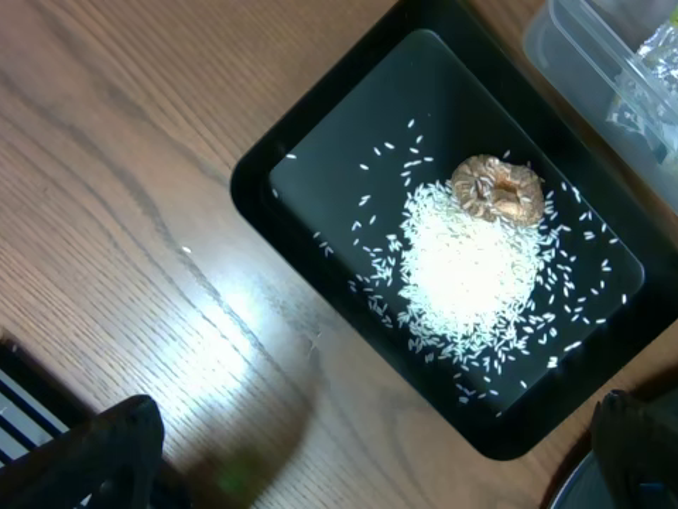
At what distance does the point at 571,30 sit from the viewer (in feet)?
0.771

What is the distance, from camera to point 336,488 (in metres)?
0.356

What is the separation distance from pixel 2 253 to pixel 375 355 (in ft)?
0.921

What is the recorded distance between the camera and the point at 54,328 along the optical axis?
356 mm

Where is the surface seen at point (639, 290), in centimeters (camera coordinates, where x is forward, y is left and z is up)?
(31.8, -22.1, -2.7)

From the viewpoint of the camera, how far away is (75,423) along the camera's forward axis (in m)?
0.353

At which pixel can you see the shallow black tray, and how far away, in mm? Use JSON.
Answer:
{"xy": [383, 106], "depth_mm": 315}

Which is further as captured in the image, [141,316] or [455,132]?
[141,316]

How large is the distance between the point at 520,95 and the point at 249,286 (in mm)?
230

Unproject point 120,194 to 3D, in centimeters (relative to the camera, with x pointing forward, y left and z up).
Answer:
(34.0, 15.4, 4.3)

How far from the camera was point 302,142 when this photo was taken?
0.322 meters

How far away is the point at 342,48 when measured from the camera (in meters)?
0.316

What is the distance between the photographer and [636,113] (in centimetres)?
24.8

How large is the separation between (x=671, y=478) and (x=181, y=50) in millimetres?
350

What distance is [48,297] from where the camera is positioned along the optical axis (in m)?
0.354

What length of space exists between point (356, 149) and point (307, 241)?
0.240 feet

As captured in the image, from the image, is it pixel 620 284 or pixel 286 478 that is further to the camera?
pixel 286 478

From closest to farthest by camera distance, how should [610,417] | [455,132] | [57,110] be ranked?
[610,417], [455,132], [57,110]
